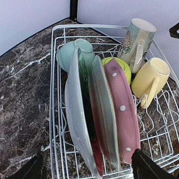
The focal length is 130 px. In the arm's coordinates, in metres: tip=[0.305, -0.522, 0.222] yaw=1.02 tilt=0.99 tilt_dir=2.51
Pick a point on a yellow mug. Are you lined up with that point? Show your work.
Yellow mug: at (151, 76)
Going straight down, the gripper lands at: (88, 158)
Gap right in the picture ~ 0.151 m
Gap up in the picture ~ 0.159 m
Picture right, in the arm's axes = (cos(yaw), sin(yaw)) = (cos(1.02), sin(1.02)) = (0.523, 0.852)
Picture up, in the arm's axes = (-sin(yaw), cos(yaw)) = (-0.852, 0.523)
Move = gap right * picture right + gap up * picture up = 0.151 * (0.523, 0.852) + 0.159 * (-0.852, 0.523) = (-0.056, 0.212) m
Target = tip + move = (0.305, -0.522) + (-0.056, 0.212) = (0.249, -0.310) m
Length of the move = sqrt((-0.056)**2 + 0.212**2) = 0.219 m
Lined up (within 0.02 m)? 0.219 >= 0.02, so no
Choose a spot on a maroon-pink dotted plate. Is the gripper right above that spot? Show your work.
Maroon-pink dotted plate: at (121, 108)
Going straight down, the gripper lands at: (88, 158)
Gap right in the picture ~ 0.040 m
Gap up in the picture ~ 0.054 m
Picture right, in the arm's axes = (cos(yaw), sin(yaw)) = (cos(1.02), sin(1.02)) = (0.523, 0.852)
Picture up, in the arm's axes = (-sin(yaw), cos(yaw)) = (-0.852, 0.523)
Move = gap right * picture right + gap up * picture up = 0.040 * (0.523, 0.852) + 0.054 * (-0.852, 0.523) = (-0.025, 0.062) m
Target = tip + move = (0.305, -0.522) + (-0.025, 0.062) = (0.280, -0.460) m
Length of the move = sqrt((-0.025)**2 + 0.062**2) = 0.067 m
Lined up (within 0.02 m)? 0.067 >= 0.02, so no
